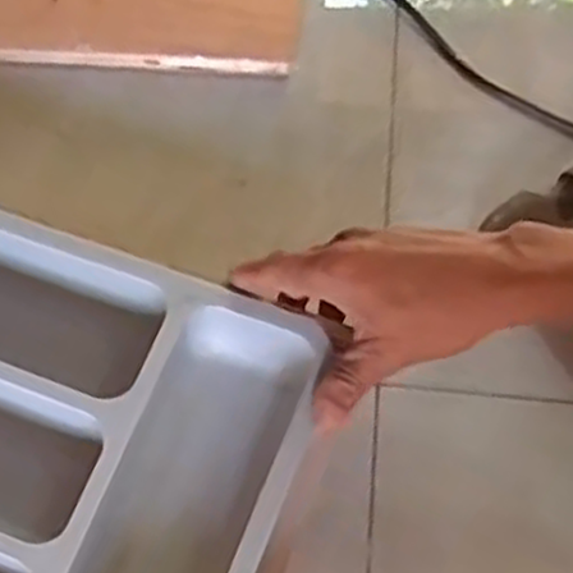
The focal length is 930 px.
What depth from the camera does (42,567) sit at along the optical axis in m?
0.468

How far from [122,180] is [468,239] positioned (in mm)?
268

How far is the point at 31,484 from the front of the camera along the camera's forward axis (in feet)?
1.725

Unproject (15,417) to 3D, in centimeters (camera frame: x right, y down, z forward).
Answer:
(-16.3, 7.8, 54.2)

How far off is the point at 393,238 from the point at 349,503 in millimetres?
161

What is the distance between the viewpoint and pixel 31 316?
60.0 centimetres

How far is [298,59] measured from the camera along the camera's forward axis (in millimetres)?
702

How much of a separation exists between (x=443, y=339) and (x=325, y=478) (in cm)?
11.6

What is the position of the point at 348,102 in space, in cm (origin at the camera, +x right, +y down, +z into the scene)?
(4.2, -12.8, 70.1)

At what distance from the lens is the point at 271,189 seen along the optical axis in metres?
0.664

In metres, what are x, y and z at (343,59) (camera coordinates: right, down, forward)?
(0.038, -0.161, 0.714)

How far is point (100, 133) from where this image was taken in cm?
67.1

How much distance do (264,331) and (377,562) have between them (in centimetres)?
15.0

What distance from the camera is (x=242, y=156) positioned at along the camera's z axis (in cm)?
67.3

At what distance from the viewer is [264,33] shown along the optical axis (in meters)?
0.708

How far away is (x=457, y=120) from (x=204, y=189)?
18.9cm

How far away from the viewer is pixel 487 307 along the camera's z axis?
1.581 feet
